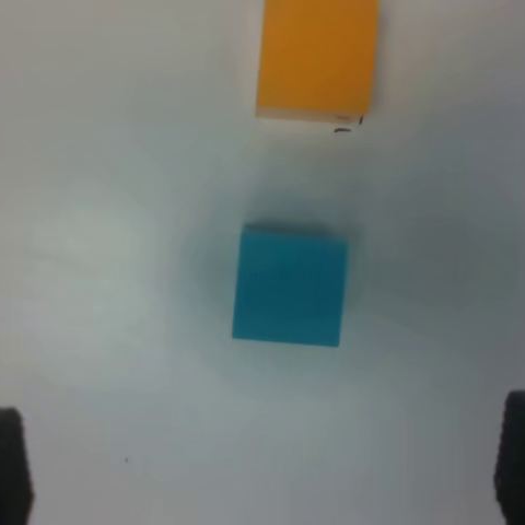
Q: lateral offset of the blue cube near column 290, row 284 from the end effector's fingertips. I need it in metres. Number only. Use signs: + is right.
+0.018
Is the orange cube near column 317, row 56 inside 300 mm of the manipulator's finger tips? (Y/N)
Y.
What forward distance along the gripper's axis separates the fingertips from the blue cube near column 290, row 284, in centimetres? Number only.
12.0
